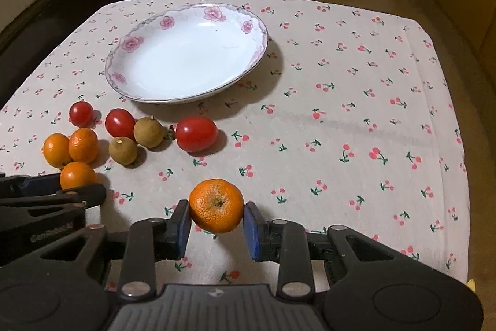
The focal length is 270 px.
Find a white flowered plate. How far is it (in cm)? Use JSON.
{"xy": [185, 54], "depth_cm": 32.1}
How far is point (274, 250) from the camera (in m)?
0.099
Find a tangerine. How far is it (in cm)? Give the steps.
Position in the image: (216, 203)
Edges: (214, 178), (218, 234)
Span in pixels = sqrt((218 - 214)^2 + (234 - 178)^2) = 56 px
Actual span ≈ 3.0 cm
Depth = focal length * actual span / span in pixels = 270 * 3.0 / 56 = 14.5 cm
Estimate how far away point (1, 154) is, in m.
0.285
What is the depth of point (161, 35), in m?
0.344
